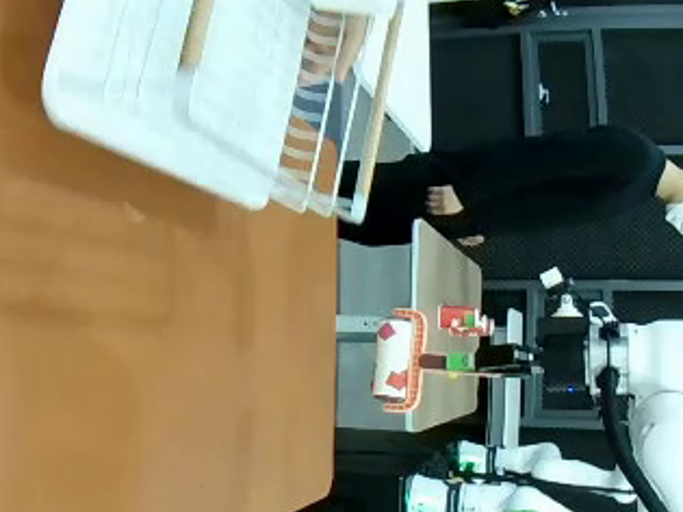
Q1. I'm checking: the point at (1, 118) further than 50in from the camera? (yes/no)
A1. no

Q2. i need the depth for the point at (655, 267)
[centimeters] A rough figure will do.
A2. 388

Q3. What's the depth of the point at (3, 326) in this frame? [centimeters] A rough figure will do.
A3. 55

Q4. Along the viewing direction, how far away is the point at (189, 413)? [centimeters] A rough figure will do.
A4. 82

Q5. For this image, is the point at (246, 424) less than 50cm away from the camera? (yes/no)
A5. no

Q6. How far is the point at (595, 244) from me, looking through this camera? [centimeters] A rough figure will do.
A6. 399

